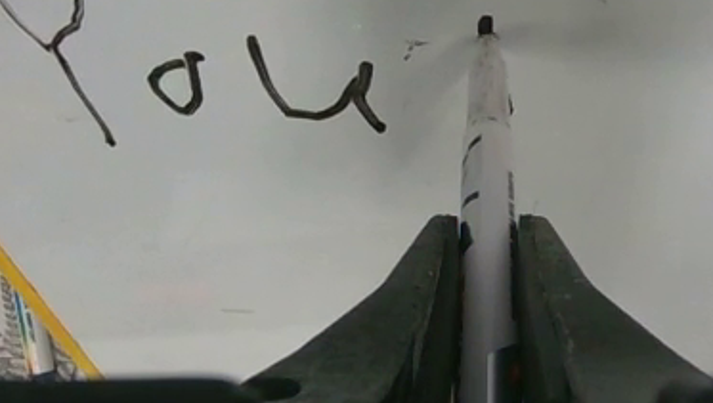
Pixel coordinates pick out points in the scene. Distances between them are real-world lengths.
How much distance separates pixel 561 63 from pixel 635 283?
97 mm

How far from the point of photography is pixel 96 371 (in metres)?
0.34

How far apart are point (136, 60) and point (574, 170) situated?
0.11 meters

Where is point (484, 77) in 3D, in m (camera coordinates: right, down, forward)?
(0.026, -0.025, 0.165)

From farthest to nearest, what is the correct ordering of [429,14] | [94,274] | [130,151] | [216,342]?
[216,342] → [94,274] → [130,151] → [429,14]

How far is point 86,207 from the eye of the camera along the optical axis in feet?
0.82

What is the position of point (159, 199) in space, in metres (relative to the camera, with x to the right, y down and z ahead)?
(-0.053, -0.001, 0.242)

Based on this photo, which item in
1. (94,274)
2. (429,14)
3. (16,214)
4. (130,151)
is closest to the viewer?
(429,14)

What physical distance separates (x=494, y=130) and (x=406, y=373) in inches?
3.14

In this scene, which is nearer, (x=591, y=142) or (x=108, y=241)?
(x=591, y=142)

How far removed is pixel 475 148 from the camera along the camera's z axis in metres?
0.15

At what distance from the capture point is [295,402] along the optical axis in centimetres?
6.8

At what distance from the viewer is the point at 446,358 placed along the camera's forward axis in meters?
0.10

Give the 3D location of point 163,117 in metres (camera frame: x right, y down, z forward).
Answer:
(-0.046, -0.021, 0.212)

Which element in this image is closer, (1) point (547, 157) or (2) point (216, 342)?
(1) point (547, 157)

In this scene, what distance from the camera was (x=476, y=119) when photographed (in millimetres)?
155

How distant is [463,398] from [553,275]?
2.0 cm

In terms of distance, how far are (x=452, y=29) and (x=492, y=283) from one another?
73 mm

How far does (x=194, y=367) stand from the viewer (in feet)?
1.07

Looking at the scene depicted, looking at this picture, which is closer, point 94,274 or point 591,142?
point 591,142

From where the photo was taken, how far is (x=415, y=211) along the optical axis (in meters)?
0.23

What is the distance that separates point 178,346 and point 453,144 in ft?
0.51

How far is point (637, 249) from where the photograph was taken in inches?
9.13
